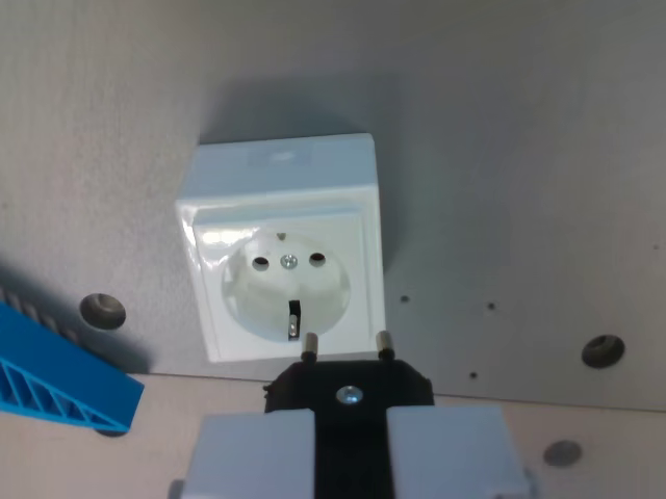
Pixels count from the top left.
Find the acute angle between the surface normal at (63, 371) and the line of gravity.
89°.
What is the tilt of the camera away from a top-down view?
29°.
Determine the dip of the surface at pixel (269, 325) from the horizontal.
70°.
